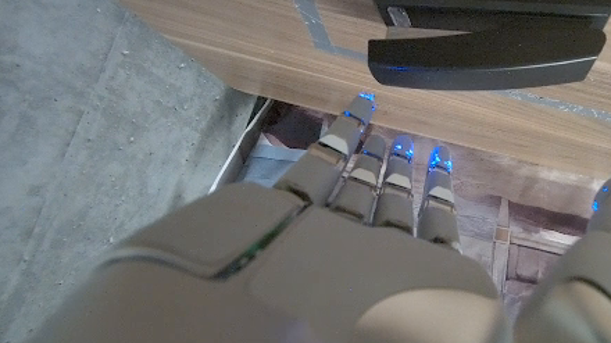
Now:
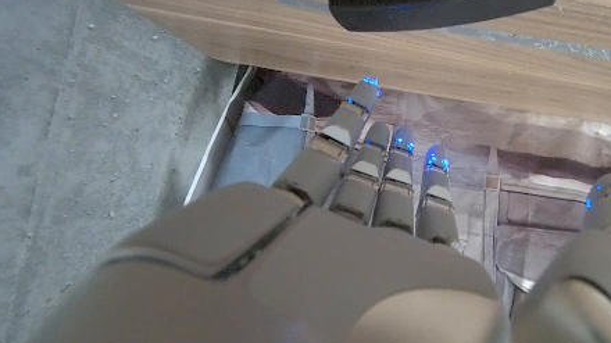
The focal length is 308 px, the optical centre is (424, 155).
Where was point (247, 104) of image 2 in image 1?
[263, 136]
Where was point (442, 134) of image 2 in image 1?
[453, 180]
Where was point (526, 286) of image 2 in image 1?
out of view
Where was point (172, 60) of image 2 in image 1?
[195, 87]
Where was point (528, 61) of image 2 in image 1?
[549, 121]
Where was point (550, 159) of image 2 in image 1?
[561, 214]
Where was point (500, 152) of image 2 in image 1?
[511, 203]
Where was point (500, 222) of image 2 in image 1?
[509, 277]
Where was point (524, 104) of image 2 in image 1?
[536, 158]
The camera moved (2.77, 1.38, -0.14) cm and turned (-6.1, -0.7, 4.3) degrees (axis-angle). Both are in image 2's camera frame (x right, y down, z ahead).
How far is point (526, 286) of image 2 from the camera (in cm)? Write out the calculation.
In image 1: out of view, so can't triangulate
Estimated depth ≈ 51.0 cm
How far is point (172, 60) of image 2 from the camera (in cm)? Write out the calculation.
In image 1: (195, 87)
Lens distortion: small, but non-square pixels can throw off triangulation
Estimated depth ≈ 48.1 cm
